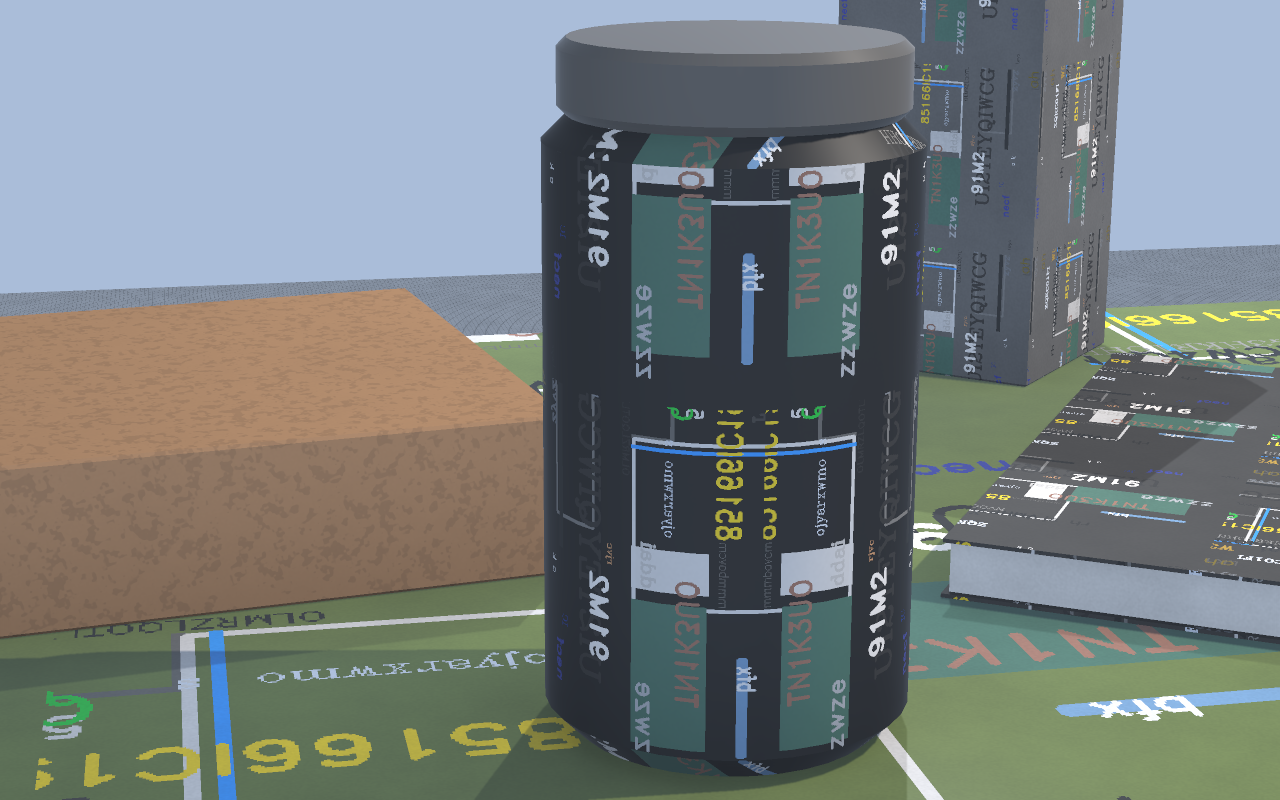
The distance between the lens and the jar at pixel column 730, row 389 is 0.415 metres.
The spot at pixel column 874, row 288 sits 0.420 metres from the camera.
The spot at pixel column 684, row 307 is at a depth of 0.412 metres.
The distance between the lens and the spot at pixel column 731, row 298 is 0.410 metres.
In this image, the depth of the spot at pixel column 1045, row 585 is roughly 0.532 metres.
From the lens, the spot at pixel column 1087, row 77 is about 0.746 metres away.
